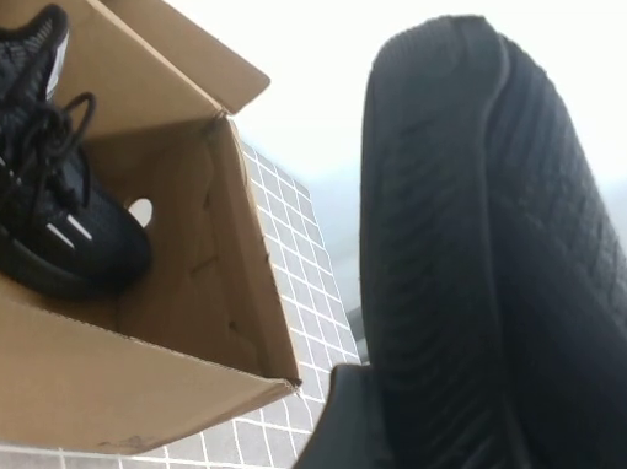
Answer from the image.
**Do you think the open box located at (94, 367) or the spot at (271, 298) is closer to the camera?**
The open box located at (94, 367)

**Do you think the spot at (164, 174) or the spot at (322, 228) is closer to the camera?**
The spot at (164, 174)

**Do you think the spot at (28, 214) or the spot at (260, 462) is closer to the camera?**
The spot at (28, 214)

**Do you think the spot at (559, 70) or the spot at (242, 278) is closer to the camera?**
The spot at (242, 278)

**Estimate the distance that separates the open box located at (94, 367) and the spot at (260, 462). Measure in mm.**
315 mm

**Distance between the spot at (164, 174) and the spot at (559, 70) please
Measure in mm.**
622 mm

